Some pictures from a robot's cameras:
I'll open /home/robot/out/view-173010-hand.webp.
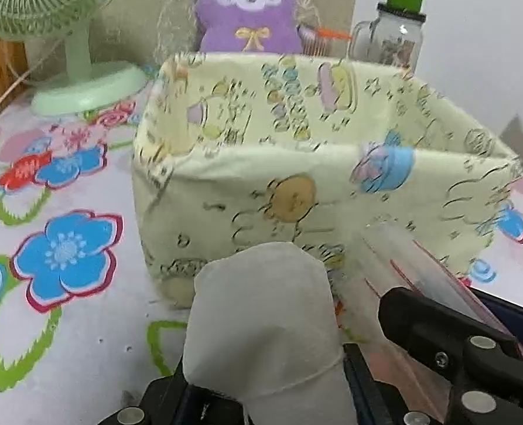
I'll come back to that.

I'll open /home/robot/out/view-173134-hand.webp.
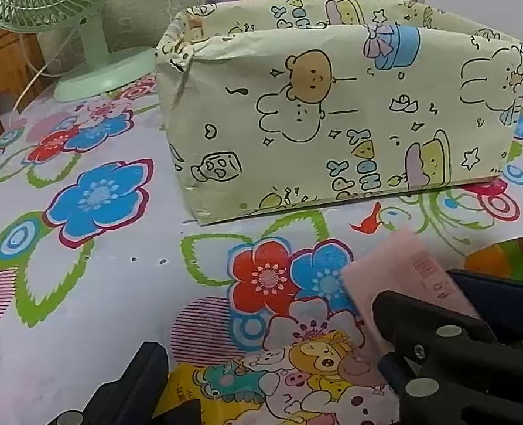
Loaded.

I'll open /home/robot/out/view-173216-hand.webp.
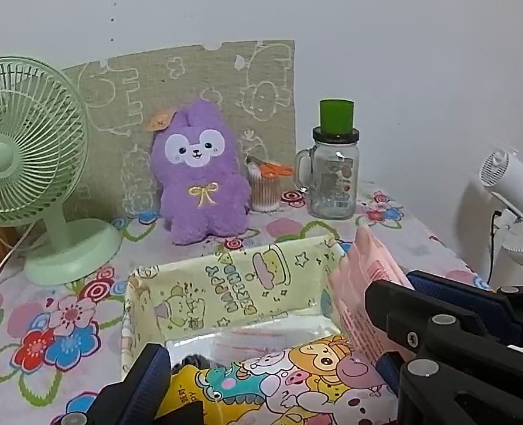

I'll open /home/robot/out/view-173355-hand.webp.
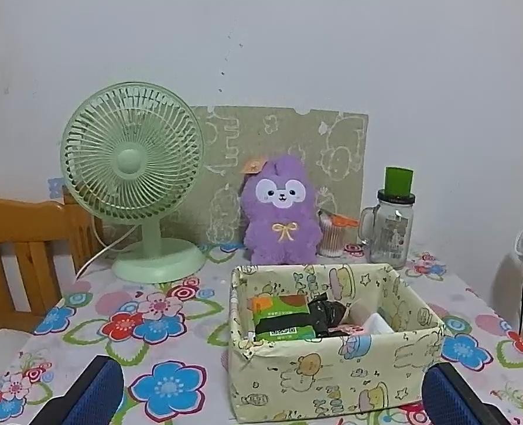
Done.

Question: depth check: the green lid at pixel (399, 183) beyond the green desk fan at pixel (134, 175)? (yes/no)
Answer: yes

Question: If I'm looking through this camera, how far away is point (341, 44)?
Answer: approx. 678mm

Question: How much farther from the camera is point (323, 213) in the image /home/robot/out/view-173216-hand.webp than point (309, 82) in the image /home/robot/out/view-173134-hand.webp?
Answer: 436mm

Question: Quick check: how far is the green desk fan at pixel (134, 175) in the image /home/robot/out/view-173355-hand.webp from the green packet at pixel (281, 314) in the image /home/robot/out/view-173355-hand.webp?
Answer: approx. 298mm

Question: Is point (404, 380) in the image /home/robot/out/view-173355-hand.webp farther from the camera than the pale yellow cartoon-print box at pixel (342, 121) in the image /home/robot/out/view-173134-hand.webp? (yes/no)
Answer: yes

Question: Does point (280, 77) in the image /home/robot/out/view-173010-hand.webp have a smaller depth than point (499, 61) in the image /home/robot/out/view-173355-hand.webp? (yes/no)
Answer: yes

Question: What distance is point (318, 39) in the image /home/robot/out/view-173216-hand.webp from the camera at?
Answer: approx. 593mm

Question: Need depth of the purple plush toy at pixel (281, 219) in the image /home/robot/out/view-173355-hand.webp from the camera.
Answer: approx. 638mm

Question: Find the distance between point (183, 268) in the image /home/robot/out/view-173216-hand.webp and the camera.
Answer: approx. 317mm

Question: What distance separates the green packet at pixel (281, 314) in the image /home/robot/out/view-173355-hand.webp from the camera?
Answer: approx. 325mm

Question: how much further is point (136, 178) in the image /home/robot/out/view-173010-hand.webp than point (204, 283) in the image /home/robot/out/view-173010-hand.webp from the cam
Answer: approx. 51mm

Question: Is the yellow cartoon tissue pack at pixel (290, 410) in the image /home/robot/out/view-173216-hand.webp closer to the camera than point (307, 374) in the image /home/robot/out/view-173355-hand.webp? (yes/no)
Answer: yes

